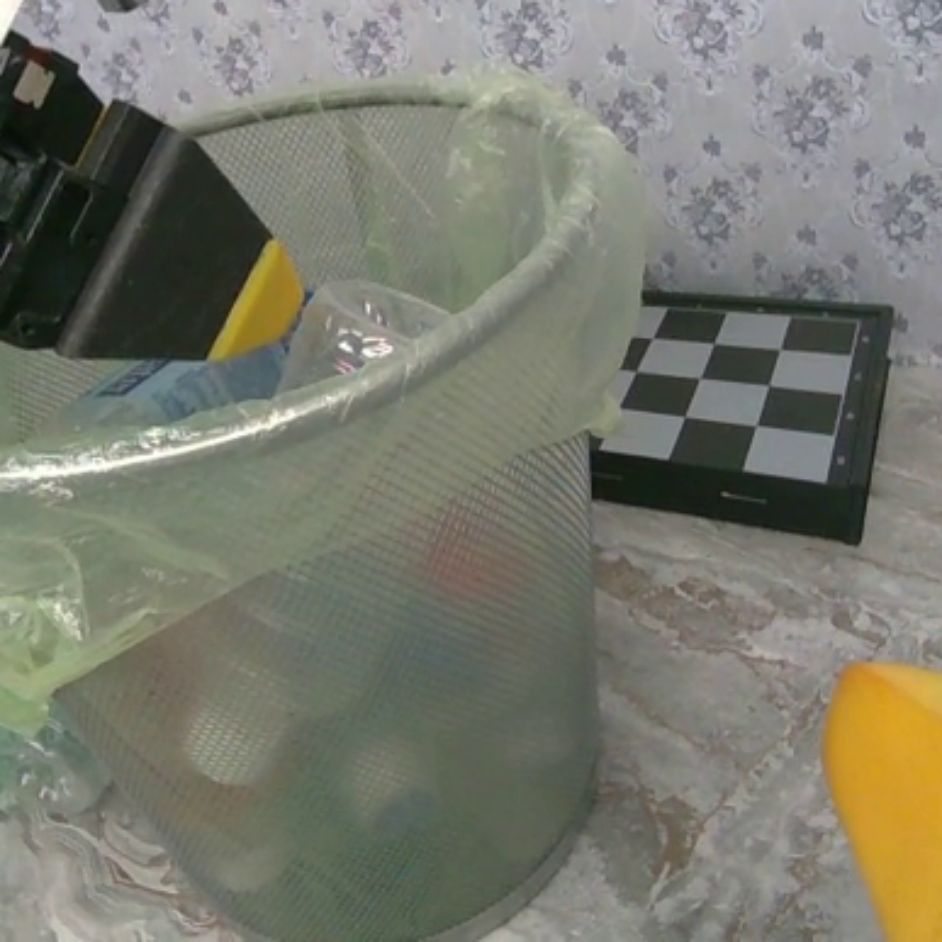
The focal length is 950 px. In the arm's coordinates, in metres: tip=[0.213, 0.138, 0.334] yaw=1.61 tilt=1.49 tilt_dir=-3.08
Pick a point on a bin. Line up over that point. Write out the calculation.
Bin: at (305, 612)
Where the gripper would land: below the image
Error right in the image ≈ -0.037 m
Error up in the image ≈ 0.123 m
Image right, in the arm's axes = (cos(yaw), sin(yaw)) = (cos(1.61), sin(1.61)) = (-0.039, 0.999)
Image up, in the arm's axes = (-sin(yaw), cos(yaw)) = (-0.999, -0.039)
Move = error right × image right + error up × image up = -0.037 × (-0.039, 0.999) + 0.123 × (-0.999, -0.039) = (-0.121, -0.042) m
Goal = tip + move = (0.213, 0.138) + (-0.121, -0.042) = (0.092, 0.096) m
Length of the move = √((-0.121)² + (-0.042)²) = 0.128 m
Lined up to begin with (within 0.02 m)? 0.128 ≥ 0.02, so no
